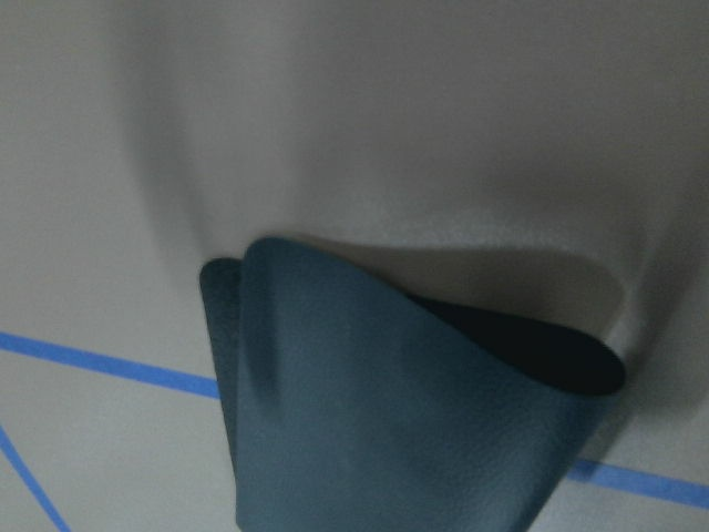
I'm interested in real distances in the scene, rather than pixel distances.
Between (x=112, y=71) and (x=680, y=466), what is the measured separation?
16.9 centimetres

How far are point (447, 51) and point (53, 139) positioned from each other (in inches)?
3.85

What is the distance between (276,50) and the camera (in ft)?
0.323

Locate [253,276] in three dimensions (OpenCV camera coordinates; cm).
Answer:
(-2.6, 0.3, 12.9)

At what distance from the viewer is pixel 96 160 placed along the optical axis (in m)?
0.126

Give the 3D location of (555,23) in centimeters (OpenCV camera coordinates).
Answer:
(3.3, -3.9, 8.4)

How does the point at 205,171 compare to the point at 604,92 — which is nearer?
the point at 604,92

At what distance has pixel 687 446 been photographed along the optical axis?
5.10 inches

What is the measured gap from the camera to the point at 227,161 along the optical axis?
116mm

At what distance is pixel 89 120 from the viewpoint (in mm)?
120

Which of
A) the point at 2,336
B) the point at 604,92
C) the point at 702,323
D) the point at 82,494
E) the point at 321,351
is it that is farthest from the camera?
the point at 82,494

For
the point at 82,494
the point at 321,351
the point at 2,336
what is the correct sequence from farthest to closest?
1. the point at 82,494
2. the point at 2,336
3. the point at 321,351

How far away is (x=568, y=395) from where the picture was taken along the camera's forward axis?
10.5cm

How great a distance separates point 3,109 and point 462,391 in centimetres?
13.0

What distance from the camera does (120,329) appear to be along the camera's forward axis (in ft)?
0.540

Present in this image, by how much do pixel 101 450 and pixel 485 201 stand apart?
19.9 centimetres

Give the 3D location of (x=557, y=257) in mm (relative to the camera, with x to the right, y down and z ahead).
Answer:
(43, -1, 108)

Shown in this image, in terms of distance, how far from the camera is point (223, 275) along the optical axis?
5.32 inches

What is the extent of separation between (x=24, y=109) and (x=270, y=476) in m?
0.137

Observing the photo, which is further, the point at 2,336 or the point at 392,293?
the point at 2,336

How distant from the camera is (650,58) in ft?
0.272

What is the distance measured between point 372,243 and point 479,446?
55mm

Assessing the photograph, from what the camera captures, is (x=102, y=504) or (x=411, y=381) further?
(x=102, y=504)
